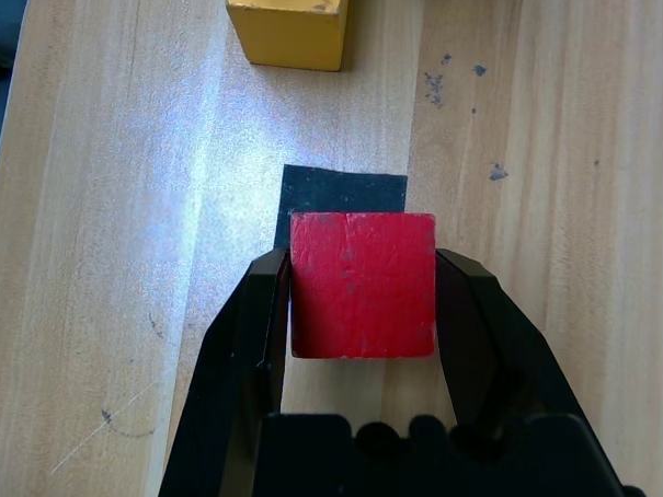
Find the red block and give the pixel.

(363, 284)

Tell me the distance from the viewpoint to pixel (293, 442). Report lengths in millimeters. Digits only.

61

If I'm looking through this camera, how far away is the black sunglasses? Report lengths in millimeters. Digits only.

Not found

